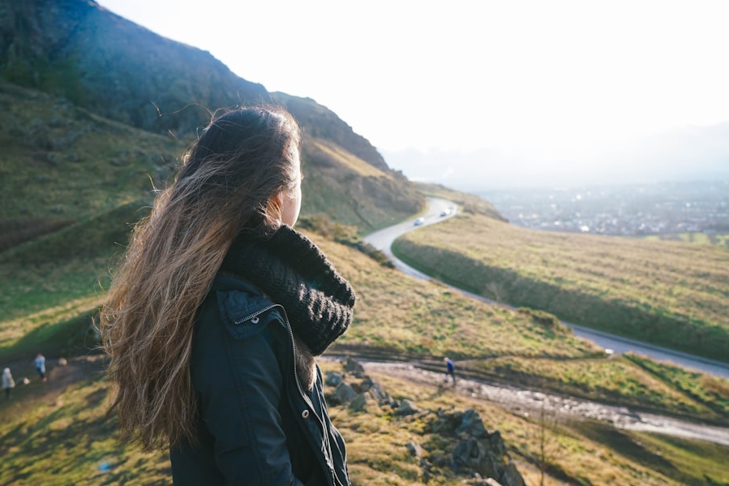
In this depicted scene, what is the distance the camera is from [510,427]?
17.3 meters

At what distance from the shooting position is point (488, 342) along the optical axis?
1092 inches

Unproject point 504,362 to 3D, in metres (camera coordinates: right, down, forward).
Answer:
(8.50, 7.27, 25.33)

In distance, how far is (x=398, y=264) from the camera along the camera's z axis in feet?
166

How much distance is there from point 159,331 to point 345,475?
142cm

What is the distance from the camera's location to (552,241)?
223ft

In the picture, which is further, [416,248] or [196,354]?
[416,248]

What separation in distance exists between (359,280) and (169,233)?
3397 centimetres

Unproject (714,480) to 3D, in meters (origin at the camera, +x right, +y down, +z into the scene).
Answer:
(14.94, 10.17, 17.88)

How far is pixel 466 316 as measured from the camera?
32481 millimetres

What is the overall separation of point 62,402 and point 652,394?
29686 mm

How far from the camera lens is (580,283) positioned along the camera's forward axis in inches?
1675

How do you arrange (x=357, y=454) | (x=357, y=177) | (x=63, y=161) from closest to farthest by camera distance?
(x=357, y=454)
(x=63, y=161)
(x=357, y=177)

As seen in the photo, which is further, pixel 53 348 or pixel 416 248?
pixel 416 248

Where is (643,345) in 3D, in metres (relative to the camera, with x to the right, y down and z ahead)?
(22.81, 8.42, 34.58)

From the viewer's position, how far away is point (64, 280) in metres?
29.6

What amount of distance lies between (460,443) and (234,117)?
385 inches

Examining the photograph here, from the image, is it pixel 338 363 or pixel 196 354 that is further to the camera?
pixel 338 363

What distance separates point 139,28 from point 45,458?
87898 mm

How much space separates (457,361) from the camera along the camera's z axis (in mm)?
24776

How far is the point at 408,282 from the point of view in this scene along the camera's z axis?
39174mm

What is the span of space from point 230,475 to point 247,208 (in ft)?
4.14

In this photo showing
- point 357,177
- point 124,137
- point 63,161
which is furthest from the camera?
point 357,177
